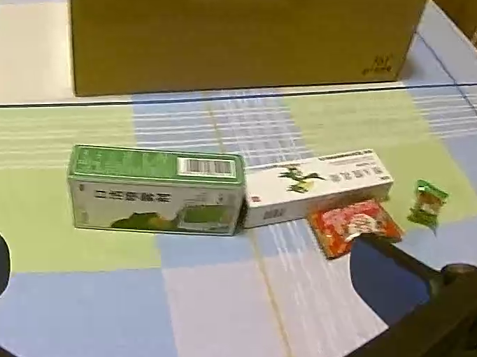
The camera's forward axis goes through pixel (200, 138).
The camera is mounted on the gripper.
Q1. Could you estimate the x, y, z coordinates of the red snack packet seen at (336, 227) relative to the camera? I'd like them in millimeters, and the axes are x right, y down, z forward.
A1. 117, 88, 376

